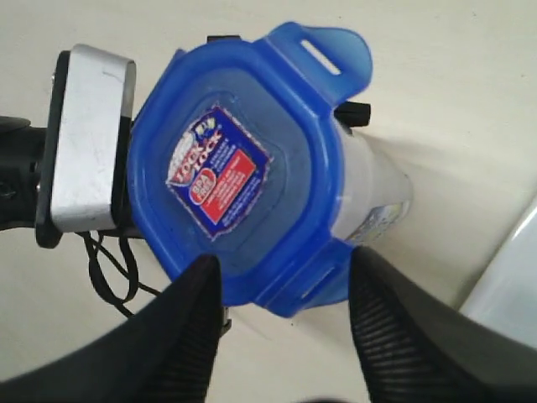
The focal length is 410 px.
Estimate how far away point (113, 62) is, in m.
0.173
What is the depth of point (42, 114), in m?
0.488
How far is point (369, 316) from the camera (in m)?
0.097
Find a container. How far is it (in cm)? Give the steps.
Location: (247, 174)
Opposite edges: (223, 40), (303, 308)
Size in the image = sqrt((303 - 223)**2 + (308 - 40)**2) = 280 px
True size ~ 8.9 cm
Distance from the camera = focal length * true size / size in the image = 410 * 8.9 / 280 = 13.0 cm
